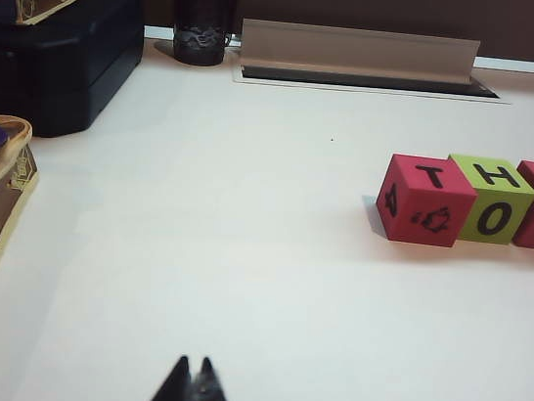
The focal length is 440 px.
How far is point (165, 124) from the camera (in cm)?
47.3
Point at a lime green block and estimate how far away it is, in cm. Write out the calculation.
Location: (497, 214)
Endpoints: (485, 242), (494, 158)
Size in the image = sqrt((494 - 485)^2 + (242 - 158)^2) = 84 px
Physical size ≈ 7.0 cm
Distance = focal length * physical size / size in the image = 440 * 7.0 / 84 = 36.7 cm
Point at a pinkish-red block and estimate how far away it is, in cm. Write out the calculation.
Location: (425, 200)
Endpoints: (378, 194), (471, 206)
Size in the image = sqrt((471 - 378)^2 + (206 - 194)^2) = 94 px
Physical size ≈ 7.1 cm
Distance = focal length * physical size / size in the image = 440 * 7.1 / 94 = 33.2 cm
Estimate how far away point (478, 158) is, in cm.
36.8
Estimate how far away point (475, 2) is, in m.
0.677
